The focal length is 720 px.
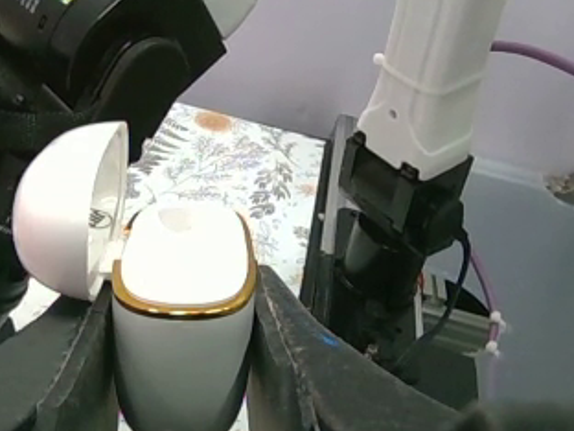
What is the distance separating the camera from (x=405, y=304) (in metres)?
0.59

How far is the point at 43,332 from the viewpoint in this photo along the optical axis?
99 mm

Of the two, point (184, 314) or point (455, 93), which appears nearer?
point (184, 314)

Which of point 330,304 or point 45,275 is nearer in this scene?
point 45,275

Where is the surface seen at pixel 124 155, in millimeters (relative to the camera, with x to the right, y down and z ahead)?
(-29, -11, 125)

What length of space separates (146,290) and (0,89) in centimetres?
17.8

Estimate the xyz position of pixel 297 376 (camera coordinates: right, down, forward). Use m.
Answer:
(0.001, 0.019, 0.088)

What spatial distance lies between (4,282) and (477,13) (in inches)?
11.91

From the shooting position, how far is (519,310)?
650 mm

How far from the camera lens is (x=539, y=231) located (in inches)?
30.03

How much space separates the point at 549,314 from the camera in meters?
0.66

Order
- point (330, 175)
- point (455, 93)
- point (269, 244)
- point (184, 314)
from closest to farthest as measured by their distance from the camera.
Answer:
point (184, 314) < point (455, 93) < point (269, 244) < point (330, 175)

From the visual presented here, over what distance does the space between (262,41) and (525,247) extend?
0.35 meters

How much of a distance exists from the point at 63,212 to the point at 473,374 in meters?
0.51

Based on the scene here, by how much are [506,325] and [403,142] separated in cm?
22.4

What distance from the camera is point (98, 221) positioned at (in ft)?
0.36

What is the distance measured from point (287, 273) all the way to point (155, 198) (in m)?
0.14

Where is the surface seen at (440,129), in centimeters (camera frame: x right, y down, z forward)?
(9.7, -5.5, 47.7)

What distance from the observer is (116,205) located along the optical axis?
0.12 metres

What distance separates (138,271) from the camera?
0.11 meters

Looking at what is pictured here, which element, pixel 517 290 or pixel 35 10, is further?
pixel 517 290

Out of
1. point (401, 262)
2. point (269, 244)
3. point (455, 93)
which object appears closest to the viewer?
point (455, 93)

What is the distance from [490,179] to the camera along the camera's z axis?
0.83 meters
